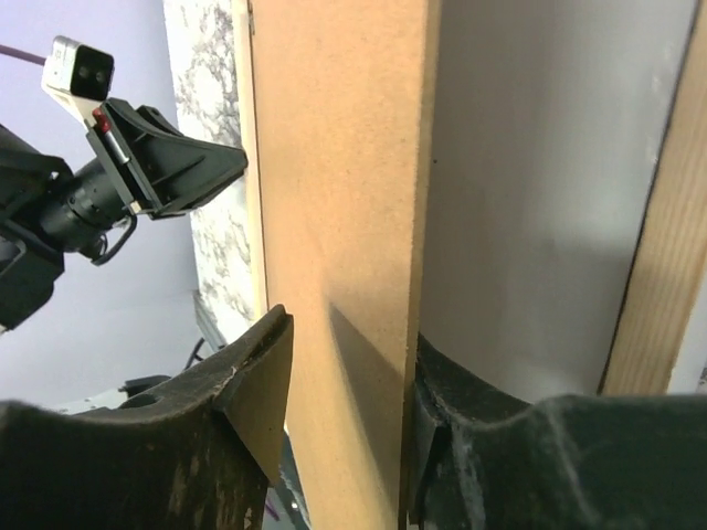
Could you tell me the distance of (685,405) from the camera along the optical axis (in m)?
0.033

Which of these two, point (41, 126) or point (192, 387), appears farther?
point (41, 126)

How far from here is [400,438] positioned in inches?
4.27

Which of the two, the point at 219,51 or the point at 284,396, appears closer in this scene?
the point at 284,396

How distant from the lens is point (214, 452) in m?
0.071

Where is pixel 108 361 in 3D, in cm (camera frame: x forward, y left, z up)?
(79.4, 45.9, -17.3)

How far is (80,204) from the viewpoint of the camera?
14.72 inches

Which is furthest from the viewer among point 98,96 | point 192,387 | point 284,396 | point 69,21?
point 69,21

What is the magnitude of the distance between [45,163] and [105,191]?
5.6 centimetres

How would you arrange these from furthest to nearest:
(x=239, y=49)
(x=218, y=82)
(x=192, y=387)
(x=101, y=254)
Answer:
(x=218, y=82) > (x=101, y=254) > (x=239, y=49) > (x=192, y=387)

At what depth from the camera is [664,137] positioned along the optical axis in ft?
0.378

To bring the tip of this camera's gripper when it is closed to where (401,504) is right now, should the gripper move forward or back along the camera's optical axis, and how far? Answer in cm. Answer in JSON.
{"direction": "back", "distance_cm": 3.7}

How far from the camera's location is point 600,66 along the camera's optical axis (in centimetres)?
12.2

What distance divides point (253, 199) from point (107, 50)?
48.4 cm

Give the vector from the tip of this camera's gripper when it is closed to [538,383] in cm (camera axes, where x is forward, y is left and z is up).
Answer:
(1.3, -7.4, -2.4)

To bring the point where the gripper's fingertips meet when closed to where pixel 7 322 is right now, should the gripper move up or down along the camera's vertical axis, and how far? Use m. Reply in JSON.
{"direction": "down", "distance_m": 0.030}

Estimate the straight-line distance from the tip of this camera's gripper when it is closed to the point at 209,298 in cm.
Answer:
61.0

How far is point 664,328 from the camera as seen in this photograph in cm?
12.4

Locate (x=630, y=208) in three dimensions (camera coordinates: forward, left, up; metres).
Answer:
(0.125, -0.079, 0.017)

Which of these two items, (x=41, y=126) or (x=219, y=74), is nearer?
(x=219, y=74)

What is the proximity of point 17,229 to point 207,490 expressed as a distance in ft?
1.362

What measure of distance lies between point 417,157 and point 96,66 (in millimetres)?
392

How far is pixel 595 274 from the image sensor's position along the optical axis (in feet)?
0.449

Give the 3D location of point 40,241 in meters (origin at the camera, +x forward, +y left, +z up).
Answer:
(0.387, 0.286, 0.024)

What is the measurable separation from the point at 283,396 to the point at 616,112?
0.128 m

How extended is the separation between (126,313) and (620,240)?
82.6cm

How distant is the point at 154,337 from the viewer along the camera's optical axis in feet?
2.696
